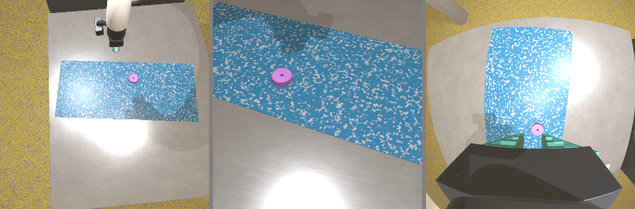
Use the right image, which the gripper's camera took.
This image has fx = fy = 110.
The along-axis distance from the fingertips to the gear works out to 23.8 cm.
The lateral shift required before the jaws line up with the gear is 1.0 cm to the right.
